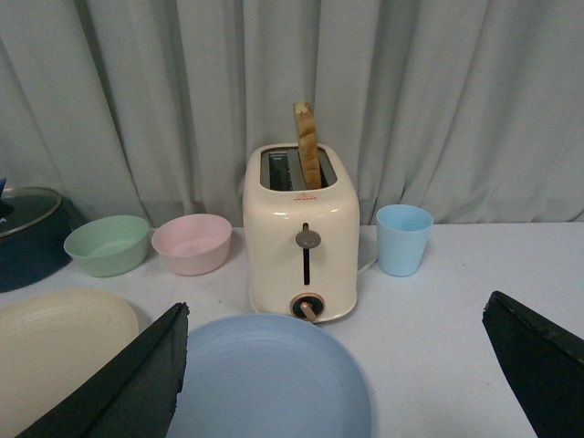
Determine the vector, in metres, from the camera's origin to the toaster, with components along x right, y up, z forward.
(0.009, -0.007, 0.362)

Relative to the camera, what is the 3D location of the light blue cup? Give three values in metres along the axes x right, y up, z forward.
(0.139, -0.028, 0.486)

